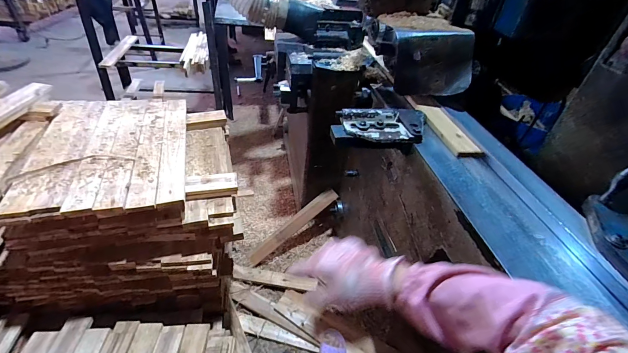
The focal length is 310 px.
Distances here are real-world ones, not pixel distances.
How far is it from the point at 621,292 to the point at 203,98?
93.47 inches

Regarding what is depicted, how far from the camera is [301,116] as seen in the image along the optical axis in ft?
4.287

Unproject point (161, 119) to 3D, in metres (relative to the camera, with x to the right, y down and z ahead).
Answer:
(-0.478, -0.179, 0.975)

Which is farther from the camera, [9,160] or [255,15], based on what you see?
[255,15]

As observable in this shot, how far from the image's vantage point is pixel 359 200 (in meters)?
1.125

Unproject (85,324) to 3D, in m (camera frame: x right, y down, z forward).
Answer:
(-0.613, 0.396, 0.834)

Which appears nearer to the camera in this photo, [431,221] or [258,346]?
[431,221]

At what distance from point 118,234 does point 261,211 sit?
83.9 cm

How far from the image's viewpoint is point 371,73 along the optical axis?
1029 millimetres

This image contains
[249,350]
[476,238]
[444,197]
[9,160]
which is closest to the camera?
[476,238]

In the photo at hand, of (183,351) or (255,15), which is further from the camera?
(255,15)

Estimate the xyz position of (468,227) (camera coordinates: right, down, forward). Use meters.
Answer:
(0.275, 0.090, 0.553)

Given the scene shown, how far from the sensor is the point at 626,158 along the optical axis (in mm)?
554

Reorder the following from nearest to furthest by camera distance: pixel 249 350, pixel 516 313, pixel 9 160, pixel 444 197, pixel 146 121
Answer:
1. pixel 516 313
2. pixel 444 197
3. pixel 9 160
4. pixel 146 121
5. pixel 249 350

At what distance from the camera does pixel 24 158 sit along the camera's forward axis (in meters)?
0.786

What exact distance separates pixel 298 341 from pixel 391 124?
2.723 feet

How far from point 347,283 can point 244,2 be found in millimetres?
1063

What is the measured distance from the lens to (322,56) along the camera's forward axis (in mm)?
1055

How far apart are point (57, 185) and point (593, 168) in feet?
3.789

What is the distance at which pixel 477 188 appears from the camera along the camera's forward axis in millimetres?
624

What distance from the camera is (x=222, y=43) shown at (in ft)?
6.139

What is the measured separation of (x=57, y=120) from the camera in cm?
91.8

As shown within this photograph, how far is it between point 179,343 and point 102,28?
1.803 m
